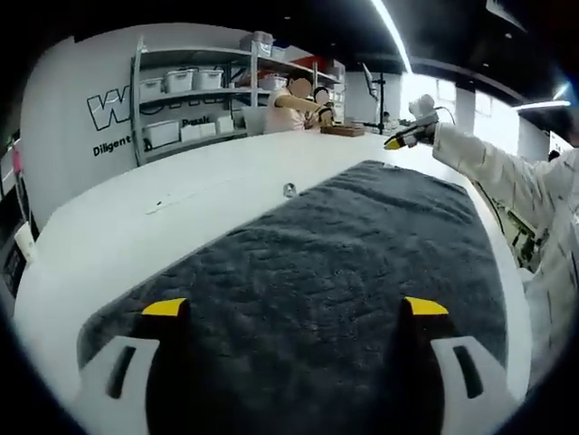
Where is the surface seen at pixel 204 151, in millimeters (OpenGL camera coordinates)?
(-383, 280, -725)

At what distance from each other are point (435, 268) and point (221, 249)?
0.753 ft

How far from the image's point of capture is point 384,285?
0.15 metres

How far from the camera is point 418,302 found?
0.294 ft

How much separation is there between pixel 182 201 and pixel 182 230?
10.2cm

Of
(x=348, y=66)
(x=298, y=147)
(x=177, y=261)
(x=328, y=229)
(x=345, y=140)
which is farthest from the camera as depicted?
(x=348, y=66)

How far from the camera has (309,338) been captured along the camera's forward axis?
0.11 meters

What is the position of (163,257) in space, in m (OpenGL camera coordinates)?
(-0.145, -0.045, -0.174)

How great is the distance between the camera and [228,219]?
245 millimetres

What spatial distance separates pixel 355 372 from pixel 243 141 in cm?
98.5

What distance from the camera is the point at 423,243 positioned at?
0.633 feet

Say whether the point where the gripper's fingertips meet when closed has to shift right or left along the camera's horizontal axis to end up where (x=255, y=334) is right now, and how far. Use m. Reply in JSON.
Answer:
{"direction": "left", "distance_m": 0.023}

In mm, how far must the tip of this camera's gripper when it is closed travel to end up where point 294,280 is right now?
33

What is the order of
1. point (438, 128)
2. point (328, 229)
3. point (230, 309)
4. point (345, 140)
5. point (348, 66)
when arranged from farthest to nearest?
point (348, 66) > point (345, 140) > point (438, 128) > point (328, 229) > point (230, 309)

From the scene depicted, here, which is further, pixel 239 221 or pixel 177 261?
pixel 239 221

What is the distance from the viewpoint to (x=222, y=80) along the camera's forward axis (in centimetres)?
223.8

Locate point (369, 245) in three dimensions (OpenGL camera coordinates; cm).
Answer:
(8.4, -3.1, -19.6)

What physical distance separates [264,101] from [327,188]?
3280 mm

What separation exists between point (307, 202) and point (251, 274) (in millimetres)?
152

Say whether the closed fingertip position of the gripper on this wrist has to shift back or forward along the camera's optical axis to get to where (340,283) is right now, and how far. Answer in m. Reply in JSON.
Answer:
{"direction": "forward", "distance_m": 0.028}

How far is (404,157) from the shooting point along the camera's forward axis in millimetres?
677

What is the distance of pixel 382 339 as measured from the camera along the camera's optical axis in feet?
0.34

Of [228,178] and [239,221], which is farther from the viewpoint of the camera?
[228,178]

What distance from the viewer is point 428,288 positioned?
13.6cm

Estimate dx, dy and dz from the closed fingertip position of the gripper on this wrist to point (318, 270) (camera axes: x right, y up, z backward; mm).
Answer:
(26, 2, -42)

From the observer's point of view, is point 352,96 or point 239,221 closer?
point 239,221

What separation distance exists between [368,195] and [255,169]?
27.1 cm
